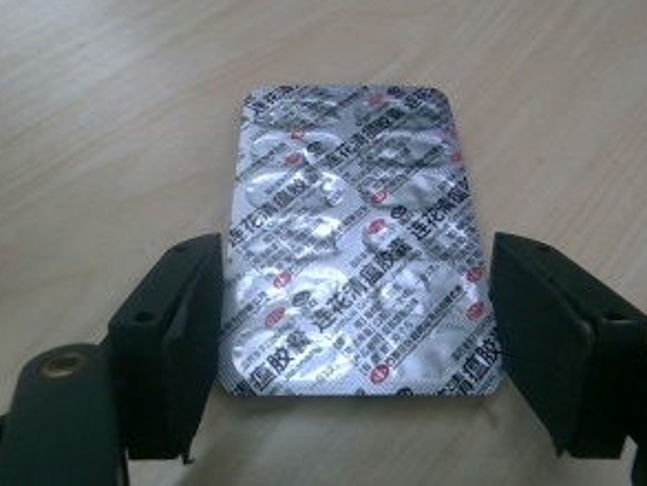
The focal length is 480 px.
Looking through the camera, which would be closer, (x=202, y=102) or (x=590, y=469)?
(x=590, y=469)

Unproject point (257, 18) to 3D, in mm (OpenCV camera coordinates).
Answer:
(-23, -77, 164)

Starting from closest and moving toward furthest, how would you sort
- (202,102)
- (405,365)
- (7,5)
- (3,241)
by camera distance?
1. (405,365)
2. (3,241)
3. (202,102)
4. (7,5)

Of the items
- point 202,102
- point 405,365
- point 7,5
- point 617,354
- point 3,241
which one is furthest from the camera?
point 7,5

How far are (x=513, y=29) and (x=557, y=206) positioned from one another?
0.072m

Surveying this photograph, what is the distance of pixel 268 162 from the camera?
10.7 centimetres

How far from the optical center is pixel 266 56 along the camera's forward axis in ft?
0.506

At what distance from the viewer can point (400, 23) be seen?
0.164 metres

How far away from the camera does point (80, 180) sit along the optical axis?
0.129 metres

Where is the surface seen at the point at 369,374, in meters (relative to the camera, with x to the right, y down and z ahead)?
(0.008, 0.023, 0.085)

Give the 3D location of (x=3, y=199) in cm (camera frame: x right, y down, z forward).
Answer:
(-8.6, -1.2, 12.5)

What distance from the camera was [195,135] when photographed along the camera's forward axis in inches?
5.41

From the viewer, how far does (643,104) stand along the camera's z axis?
0.147m

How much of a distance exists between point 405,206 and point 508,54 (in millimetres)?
90

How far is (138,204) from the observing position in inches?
4.94

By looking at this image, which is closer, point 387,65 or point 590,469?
point 590,469

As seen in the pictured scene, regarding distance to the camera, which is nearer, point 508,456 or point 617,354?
point 617,354

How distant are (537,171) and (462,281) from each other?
0.058 meters

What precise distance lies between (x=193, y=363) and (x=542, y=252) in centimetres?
6.2

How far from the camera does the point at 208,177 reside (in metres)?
0.130

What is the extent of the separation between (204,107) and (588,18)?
135mm

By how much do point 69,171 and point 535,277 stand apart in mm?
120

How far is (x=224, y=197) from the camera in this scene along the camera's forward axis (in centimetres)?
12.7
